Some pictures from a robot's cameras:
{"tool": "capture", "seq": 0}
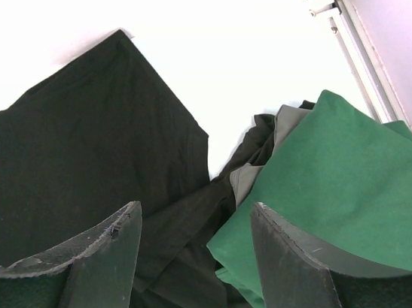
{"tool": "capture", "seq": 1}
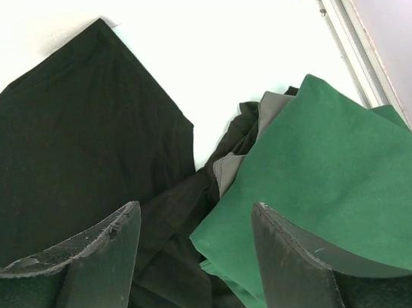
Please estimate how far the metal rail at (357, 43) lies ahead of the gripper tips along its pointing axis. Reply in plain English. That'd be 0.302 m.
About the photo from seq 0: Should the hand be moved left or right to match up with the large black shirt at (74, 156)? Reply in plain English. left
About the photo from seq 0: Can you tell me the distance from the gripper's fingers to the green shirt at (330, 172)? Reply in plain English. roughly 0.179 m
